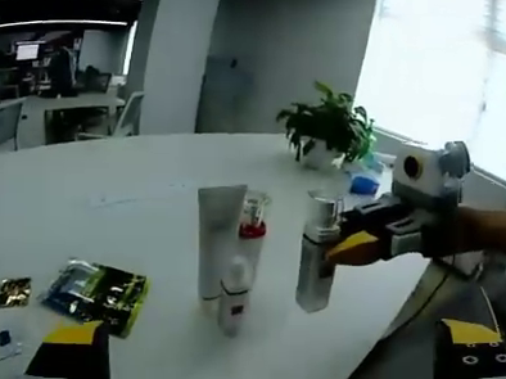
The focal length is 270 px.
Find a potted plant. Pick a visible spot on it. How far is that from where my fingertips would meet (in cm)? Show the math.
Where the fingertips would meet: pixel (268, 307), depth ≈ 12.4 cm
Potted plant: pixel (326, 131), depth ≈ 102.5 cm
Ahead = object depth − fingertip depth = 102.5 − 12.4 = 90.1 cm
Right of the fingertips ≈ 21.0 cm
Down from the fingertips ≈ -32.9 cm
Total distance = √(ahead² + right² + down²) = √(90.1² + 21.0² + (-32.9)²) = 98.2 cm
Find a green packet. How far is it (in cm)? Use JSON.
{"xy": [90, 292], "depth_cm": 31.1}
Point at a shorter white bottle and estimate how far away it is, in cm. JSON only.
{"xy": [235, 283], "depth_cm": 28.5}
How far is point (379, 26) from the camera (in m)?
2.08
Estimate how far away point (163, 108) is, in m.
2.79
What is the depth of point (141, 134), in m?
2.74
